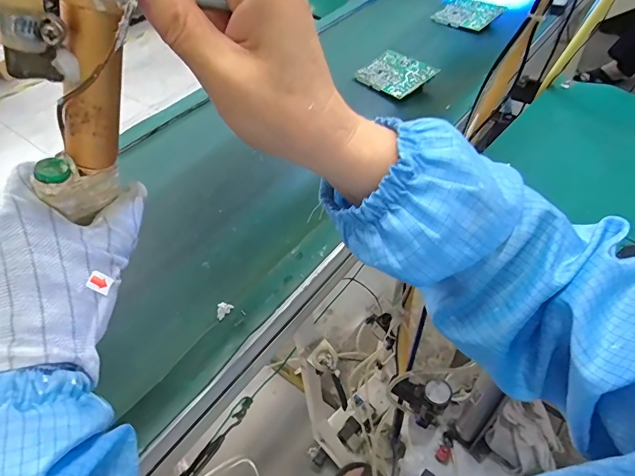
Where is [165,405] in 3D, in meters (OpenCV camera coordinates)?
(-0.147, 0.162, 0.391)

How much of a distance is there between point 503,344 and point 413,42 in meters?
0.940

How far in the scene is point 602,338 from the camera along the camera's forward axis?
227 millimetres

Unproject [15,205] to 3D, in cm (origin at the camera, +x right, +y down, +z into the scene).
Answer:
(-15.4, -1.7, 20.7)

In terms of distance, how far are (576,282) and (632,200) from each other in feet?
2.284

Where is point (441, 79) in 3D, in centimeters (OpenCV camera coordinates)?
(32.4, -41.2, 105.6)

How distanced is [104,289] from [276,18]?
16.1 cm

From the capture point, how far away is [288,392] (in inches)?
46.05

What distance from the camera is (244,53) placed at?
175mm

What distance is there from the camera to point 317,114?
0.610 ft

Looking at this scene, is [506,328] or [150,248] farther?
[150,248]

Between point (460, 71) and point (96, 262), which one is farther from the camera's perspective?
point (460, 71)

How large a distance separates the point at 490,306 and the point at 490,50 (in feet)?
2.804

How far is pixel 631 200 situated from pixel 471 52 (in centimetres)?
46.5

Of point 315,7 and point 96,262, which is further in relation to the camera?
point 315,7

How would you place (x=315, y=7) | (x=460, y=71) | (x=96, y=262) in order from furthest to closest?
(x=315, y=7)
(x=460, y=71)
(x=96, y=262)

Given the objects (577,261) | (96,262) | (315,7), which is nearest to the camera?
(96,262)

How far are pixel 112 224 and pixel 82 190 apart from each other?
2.4 cm

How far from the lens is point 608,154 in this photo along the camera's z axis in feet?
2.472

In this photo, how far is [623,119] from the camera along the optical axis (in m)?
0.711

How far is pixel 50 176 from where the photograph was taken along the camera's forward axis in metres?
0.207

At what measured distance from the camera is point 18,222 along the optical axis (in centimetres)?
20.3

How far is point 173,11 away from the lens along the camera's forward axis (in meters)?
0.166
